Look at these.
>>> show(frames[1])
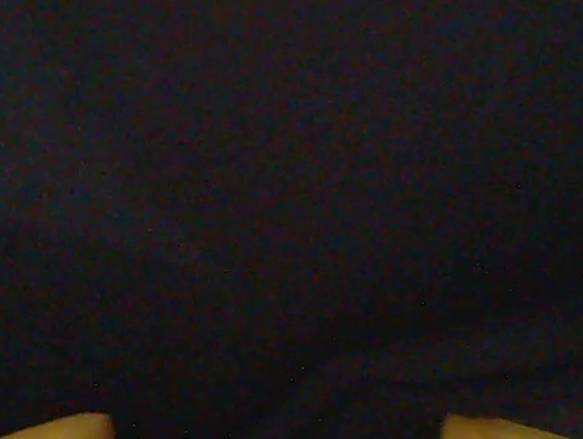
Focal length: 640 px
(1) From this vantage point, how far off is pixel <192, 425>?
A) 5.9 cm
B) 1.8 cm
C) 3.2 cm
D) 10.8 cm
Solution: D
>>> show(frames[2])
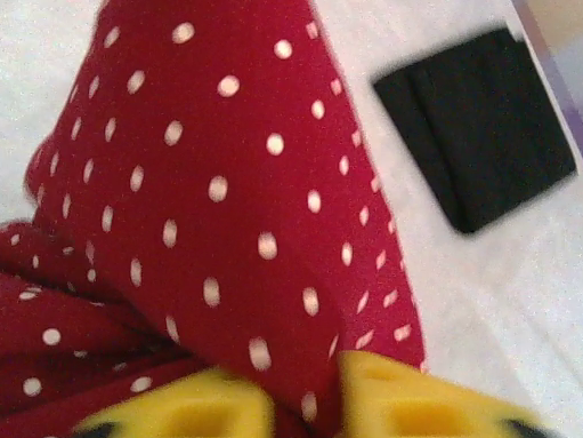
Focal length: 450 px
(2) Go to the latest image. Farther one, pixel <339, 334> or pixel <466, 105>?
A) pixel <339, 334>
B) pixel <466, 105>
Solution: B
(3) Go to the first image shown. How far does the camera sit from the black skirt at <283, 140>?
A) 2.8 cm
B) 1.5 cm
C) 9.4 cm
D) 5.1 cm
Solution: C
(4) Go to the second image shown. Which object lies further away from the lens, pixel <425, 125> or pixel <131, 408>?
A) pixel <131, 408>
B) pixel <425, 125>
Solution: B
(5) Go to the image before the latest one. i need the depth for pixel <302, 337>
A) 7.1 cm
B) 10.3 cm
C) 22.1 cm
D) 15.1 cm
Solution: B
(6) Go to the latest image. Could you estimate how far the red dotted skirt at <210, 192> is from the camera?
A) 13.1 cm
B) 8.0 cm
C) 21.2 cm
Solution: B
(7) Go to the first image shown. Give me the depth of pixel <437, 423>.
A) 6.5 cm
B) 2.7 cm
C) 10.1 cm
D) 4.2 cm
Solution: C
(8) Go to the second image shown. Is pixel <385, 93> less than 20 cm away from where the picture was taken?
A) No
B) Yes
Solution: A
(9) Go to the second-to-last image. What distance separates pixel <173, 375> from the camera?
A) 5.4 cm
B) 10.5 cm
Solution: B
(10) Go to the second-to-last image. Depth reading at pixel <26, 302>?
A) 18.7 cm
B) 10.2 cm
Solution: B
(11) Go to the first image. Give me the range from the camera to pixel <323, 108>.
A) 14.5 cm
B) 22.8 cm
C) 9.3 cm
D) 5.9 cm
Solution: C
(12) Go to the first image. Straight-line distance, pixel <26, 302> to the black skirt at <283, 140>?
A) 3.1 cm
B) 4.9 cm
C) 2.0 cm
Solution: B
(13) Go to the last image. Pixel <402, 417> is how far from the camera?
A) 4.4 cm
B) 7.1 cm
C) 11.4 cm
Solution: B
